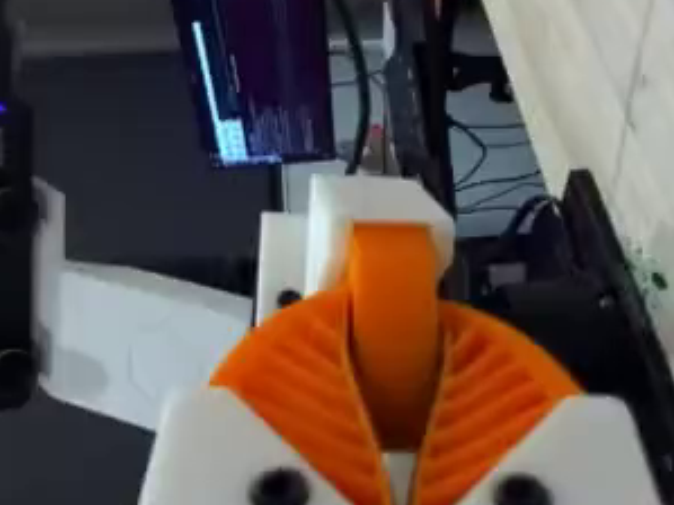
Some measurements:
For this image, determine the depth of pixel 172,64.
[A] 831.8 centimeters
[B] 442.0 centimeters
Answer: [B]
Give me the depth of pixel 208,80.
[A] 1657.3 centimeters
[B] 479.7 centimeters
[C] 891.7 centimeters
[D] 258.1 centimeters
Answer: [D]
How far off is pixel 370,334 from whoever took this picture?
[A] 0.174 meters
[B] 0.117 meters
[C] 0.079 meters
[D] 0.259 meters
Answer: [A]
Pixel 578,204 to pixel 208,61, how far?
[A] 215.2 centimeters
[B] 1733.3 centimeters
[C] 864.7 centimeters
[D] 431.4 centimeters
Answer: [A]
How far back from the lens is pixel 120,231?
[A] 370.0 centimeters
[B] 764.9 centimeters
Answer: [A]
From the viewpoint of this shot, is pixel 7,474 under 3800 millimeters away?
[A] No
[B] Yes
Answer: [B]
